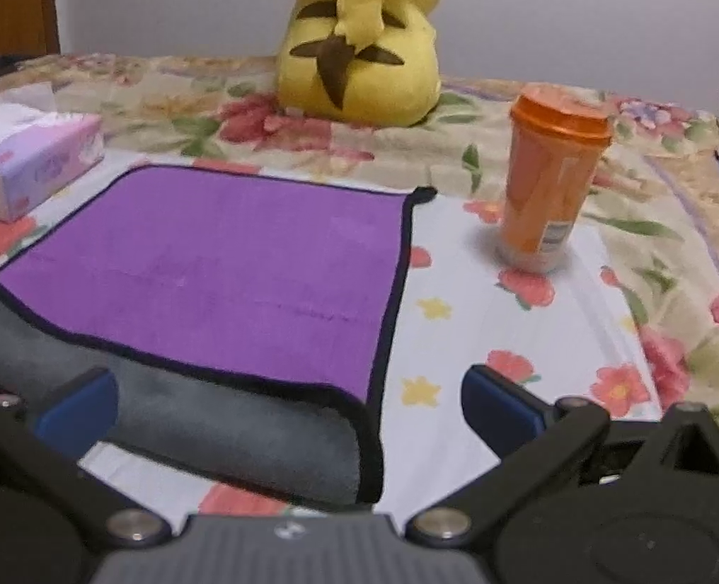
> Let me know whether the towel at (217, 265) is farther from the camera than 26 centimeters. (Y/N)
Y
> Would you say the surface at (177, 343) lies more than 73 centimeters from where the camera is? (Y/N)
N
> The surface at (303, 243) and the surface at (65, 9): which of them is farther from the lens?
the surface at (65, 9)
> Tell me how far it is between the surface at (217, 471) and the towel at (217, 265). Give it in cm.
approx. 17.9 centimeters
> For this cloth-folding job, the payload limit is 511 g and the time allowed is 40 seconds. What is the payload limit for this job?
511 g
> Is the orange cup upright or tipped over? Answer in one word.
Upright
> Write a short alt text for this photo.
A gripper faces a purple and grey cloth on floral fabric, with a tissue box, an orange cup and a yellow plush toy around it.
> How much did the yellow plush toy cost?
The photo doesn't show what the plush toy cost, so I can't tell.
